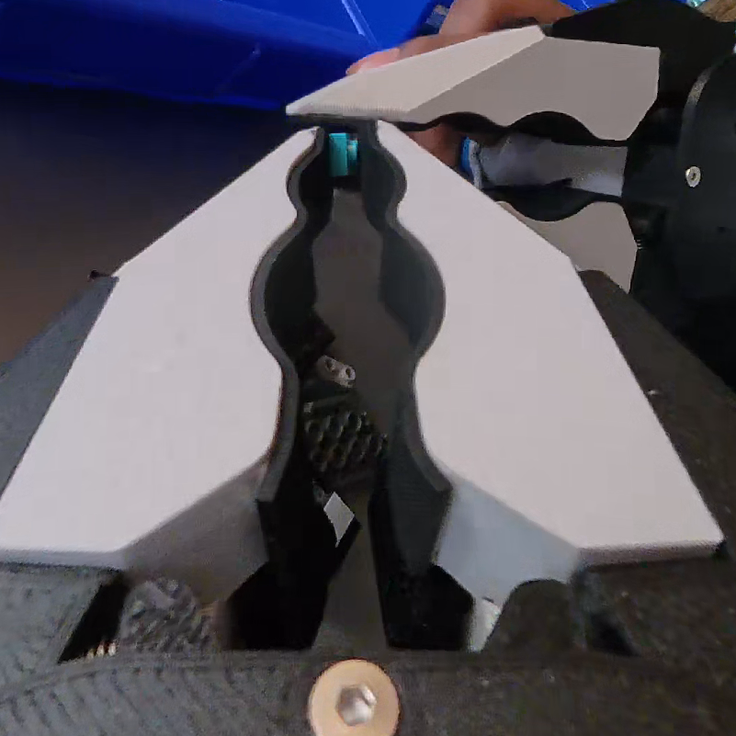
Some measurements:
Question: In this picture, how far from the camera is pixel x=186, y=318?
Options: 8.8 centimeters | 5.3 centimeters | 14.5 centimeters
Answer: 8.8 centimeters

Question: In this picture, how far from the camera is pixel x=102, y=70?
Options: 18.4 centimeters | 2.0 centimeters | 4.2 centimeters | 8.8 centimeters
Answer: 18.4 centimeters

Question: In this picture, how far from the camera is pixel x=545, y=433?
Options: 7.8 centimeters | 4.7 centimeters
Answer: 7.8 centimeters

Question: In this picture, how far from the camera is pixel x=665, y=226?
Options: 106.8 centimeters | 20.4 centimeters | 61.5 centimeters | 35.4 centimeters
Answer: 20.4 centimeters

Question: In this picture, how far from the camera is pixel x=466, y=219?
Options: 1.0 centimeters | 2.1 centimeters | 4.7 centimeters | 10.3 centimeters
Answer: 10.3 centimeters

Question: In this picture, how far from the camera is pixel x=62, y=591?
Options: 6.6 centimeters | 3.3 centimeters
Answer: 6.6 centimeters

